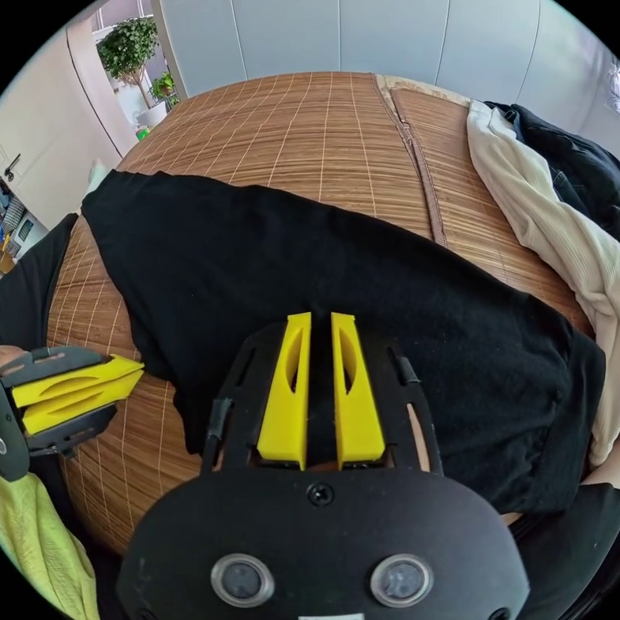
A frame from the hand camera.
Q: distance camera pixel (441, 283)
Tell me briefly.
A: About 20.8 cm.
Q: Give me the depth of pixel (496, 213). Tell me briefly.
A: Estimated at 27.1 cm.
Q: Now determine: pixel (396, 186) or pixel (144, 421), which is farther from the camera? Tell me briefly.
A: Pixel (396, 186).
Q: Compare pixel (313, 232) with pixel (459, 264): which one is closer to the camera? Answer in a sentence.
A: It looks like pixel (459, 264) is nearer.
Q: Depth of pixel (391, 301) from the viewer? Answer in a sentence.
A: I'd say 20.8 cm.
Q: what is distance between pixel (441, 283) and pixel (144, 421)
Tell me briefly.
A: 38.0 cm
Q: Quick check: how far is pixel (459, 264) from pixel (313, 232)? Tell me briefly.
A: Somewhere around 17.2 cm.
